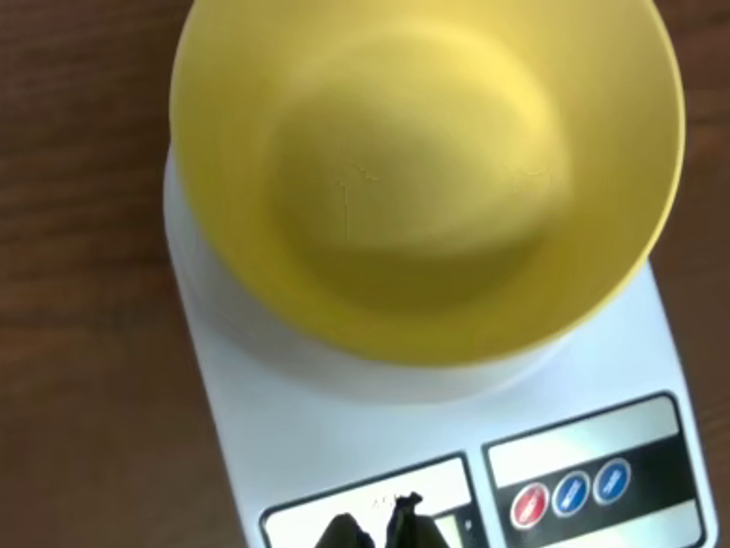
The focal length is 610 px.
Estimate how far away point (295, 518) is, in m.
0.189
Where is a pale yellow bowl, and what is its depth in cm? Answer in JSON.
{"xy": [430, 141], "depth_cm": 18.1}
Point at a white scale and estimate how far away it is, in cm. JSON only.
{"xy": [539, 441], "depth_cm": 19.7}
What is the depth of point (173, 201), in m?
0.189
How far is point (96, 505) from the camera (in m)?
0.205
